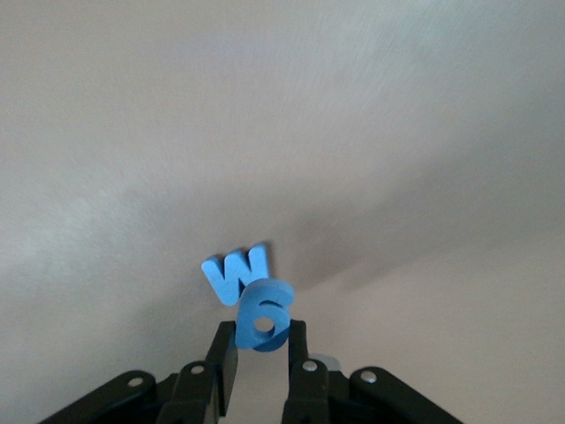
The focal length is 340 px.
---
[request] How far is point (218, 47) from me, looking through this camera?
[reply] 0.186 m.
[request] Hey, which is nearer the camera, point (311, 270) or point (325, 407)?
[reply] Point (325, 407).
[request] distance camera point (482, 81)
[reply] 0.186 m.
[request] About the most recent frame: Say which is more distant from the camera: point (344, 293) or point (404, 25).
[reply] Point (344, 293).
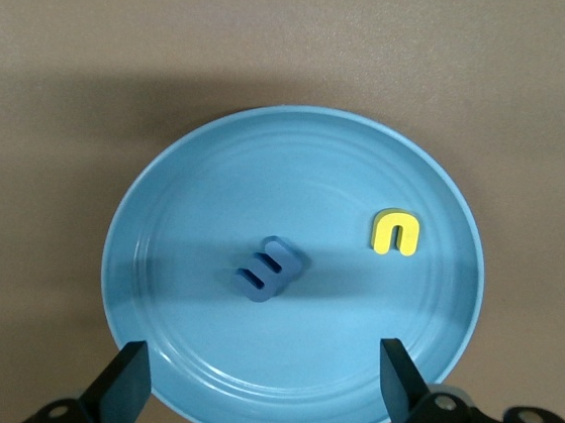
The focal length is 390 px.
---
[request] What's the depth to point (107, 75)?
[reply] 0.192 m.
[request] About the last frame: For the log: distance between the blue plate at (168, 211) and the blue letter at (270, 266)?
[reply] 0.062 m.
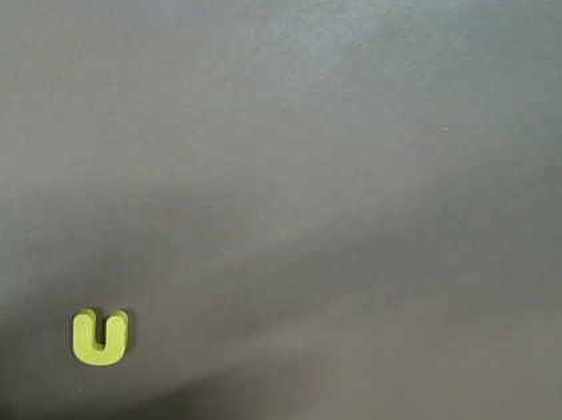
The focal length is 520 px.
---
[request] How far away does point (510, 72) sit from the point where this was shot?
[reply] 0.241 m.
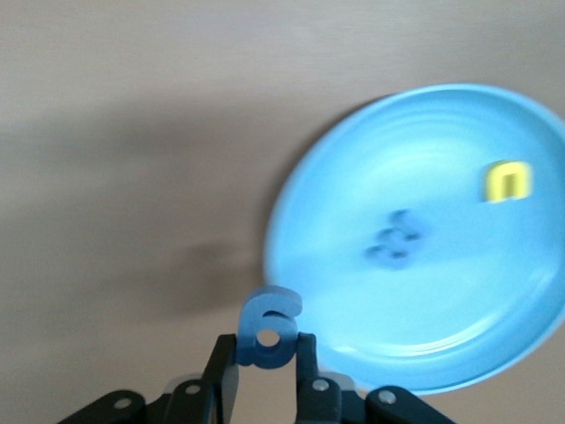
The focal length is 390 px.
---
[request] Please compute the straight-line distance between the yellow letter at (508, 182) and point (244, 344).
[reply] 0.184 m.
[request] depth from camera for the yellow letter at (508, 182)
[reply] 0.230 m.
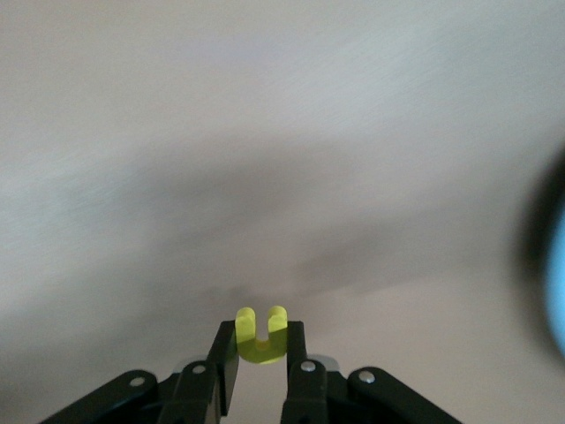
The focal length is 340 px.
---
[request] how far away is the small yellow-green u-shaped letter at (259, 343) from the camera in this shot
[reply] 0.152 m.
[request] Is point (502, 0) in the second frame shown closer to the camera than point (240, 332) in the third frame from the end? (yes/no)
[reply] Yes.
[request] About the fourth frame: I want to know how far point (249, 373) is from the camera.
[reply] 0.271 m.
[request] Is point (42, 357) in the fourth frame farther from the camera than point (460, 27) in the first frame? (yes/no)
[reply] Yes.
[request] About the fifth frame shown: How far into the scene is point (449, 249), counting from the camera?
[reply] 0.202 m.
